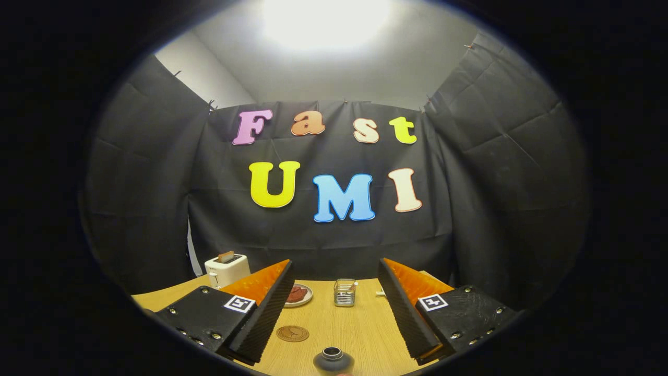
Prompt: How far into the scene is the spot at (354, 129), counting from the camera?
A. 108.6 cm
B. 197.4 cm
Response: A. 108.6 cm

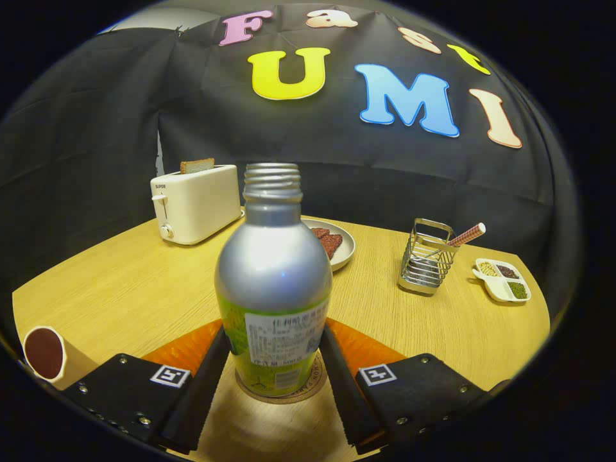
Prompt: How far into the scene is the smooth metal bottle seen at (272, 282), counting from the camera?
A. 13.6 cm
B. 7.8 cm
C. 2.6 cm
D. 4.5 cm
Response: B. 7.8 cm

